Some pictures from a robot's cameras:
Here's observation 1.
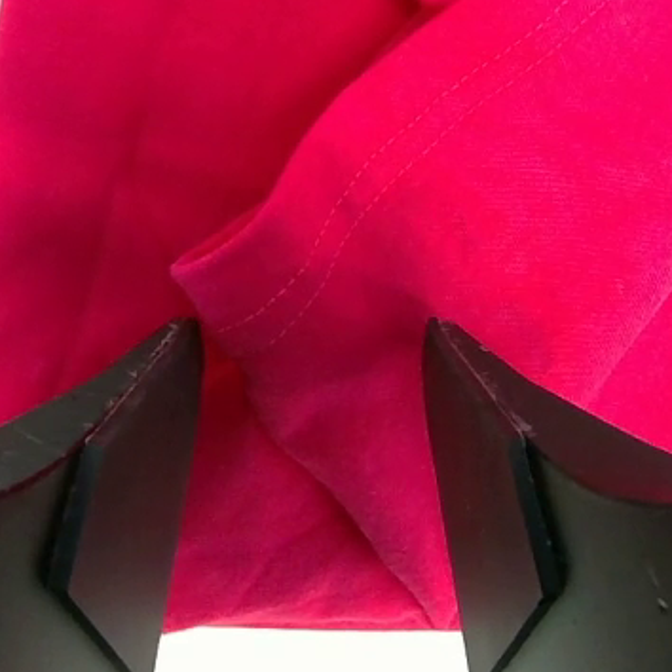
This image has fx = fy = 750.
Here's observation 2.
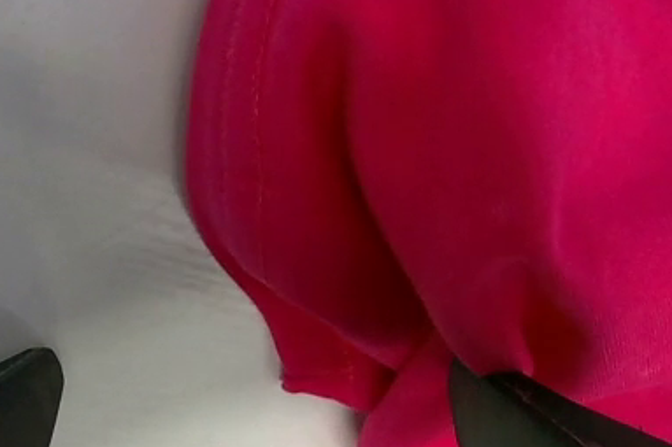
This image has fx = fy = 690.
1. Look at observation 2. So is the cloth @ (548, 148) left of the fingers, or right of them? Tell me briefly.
Right, that's it.
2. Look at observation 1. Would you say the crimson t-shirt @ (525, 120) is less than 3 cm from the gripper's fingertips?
No
